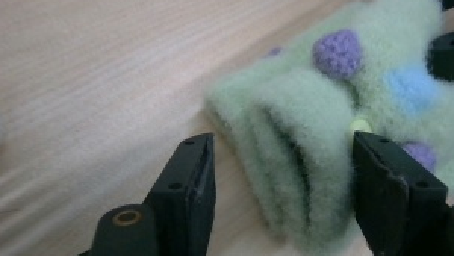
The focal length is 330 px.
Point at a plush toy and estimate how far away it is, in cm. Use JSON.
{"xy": [347, 82], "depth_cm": 10.6}
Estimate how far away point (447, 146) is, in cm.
11.5
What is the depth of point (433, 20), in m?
0.129
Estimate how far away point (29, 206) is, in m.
0.091
